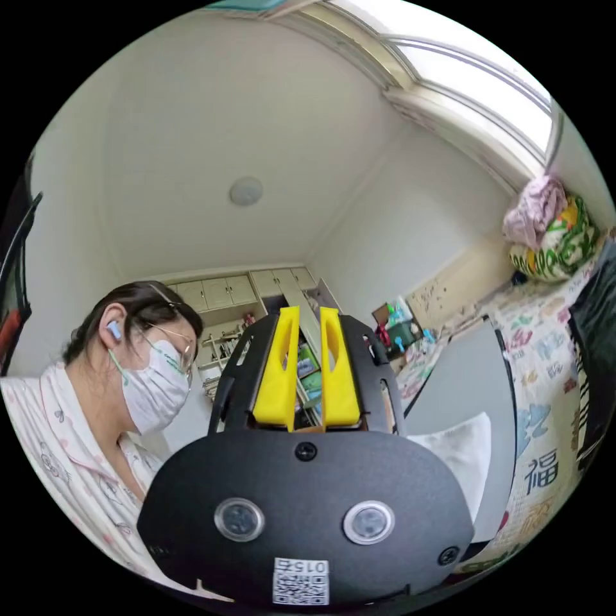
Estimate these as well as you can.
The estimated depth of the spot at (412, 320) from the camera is 4.30 m.
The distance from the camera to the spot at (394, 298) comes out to 4.71 m.
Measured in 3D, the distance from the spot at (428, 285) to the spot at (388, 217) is 2.15 m.
